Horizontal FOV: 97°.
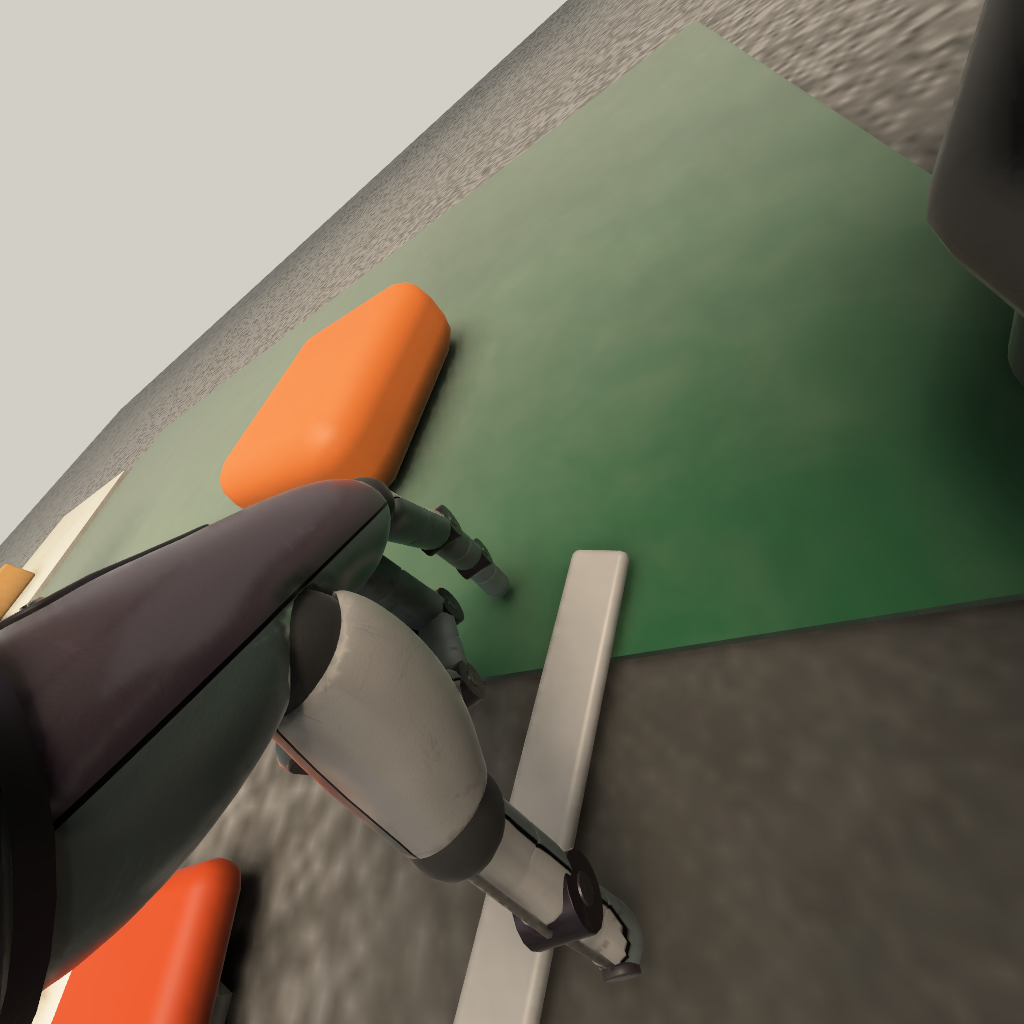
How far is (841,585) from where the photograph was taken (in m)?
0.152

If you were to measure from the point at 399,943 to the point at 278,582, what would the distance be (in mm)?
184

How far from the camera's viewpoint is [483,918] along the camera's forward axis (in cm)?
15.3

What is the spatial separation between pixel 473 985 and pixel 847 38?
2.093 ft

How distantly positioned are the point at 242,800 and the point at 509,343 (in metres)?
0.374

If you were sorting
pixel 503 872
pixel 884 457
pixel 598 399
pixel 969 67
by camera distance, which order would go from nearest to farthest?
pixel 503 872 < pixel 969 67 < pixel 884 457 < pixel 598 399

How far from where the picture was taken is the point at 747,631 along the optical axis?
160 millimetres

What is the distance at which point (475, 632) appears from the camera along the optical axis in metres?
0.231

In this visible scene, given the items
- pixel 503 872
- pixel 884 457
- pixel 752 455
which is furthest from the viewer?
pixel 752 455

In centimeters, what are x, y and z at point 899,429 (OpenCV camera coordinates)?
(14.6, -3.1, 16.9)

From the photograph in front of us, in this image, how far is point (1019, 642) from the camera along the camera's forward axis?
0.125 m

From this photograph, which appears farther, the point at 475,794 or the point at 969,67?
the point at 969,67

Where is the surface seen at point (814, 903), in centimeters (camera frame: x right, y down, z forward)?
(8.1, 10.5, 12.0)

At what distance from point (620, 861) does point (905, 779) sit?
8.7 cm

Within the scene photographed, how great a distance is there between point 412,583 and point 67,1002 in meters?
0.263

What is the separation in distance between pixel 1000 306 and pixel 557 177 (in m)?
0.531

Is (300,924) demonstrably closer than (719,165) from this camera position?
Yes

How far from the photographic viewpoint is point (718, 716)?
156 mm

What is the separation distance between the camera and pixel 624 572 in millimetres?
194

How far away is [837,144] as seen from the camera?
28.4 centimetres

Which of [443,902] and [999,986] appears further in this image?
[443,902]

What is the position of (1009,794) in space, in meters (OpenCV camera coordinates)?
(0.124, 0.070, 0.112)

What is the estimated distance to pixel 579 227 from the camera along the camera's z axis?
438 millimetres
